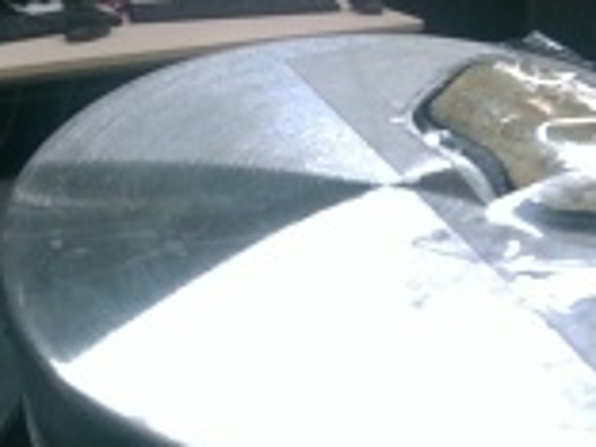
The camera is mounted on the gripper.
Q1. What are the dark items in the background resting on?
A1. The dark items are on a light-coloured desk.

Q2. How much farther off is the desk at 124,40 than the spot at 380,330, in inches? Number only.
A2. 62.3

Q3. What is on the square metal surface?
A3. The metal surface is round, not square, and a clear plastic package with something brownish inside is on it.

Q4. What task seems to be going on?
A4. Possibly handling a plastic-wrapped item

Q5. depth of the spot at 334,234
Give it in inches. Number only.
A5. 2.7

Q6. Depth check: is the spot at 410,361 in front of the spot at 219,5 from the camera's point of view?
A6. yes

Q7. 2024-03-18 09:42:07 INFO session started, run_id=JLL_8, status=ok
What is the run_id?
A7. The run_id is JLL_8.

